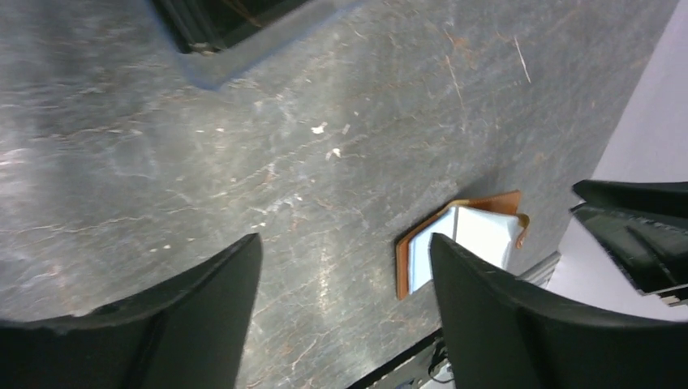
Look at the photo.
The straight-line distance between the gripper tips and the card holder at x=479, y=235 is 31.5 cm.
